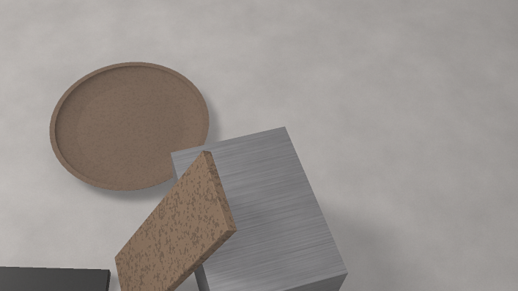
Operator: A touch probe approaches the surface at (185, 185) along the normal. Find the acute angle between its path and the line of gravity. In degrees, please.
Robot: 59°
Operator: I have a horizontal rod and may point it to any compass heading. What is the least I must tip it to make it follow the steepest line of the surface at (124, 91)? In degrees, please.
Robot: 0°
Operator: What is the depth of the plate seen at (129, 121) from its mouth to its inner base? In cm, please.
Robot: 0.8 centimetres
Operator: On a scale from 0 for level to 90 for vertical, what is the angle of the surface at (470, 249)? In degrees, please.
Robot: 0°
